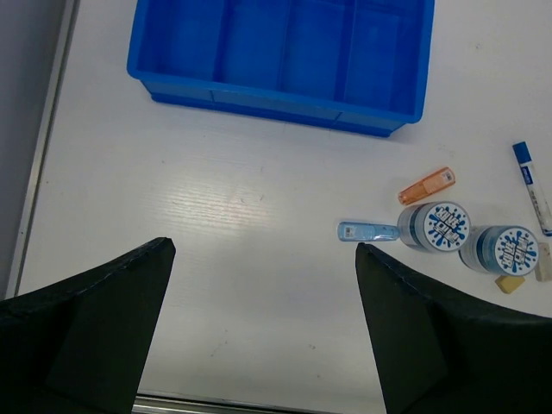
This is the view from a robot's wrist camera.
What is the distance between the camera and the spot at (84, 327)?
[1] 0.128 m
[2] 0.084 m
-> 2
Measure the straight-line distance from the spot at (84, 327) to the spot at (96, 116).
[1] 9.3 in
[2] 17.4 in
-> 2
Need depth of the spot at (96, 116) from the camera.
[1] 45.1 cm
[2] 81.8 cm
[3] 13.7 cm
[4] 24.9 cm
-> 1
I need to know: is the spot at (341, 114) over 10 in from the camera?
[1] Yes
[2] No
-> 1
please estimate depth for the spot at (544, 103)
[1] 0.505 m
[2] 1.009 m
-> 1
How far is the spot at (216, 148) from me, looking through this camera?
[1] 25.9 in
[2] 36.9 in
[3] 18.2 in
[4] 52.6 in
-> 3
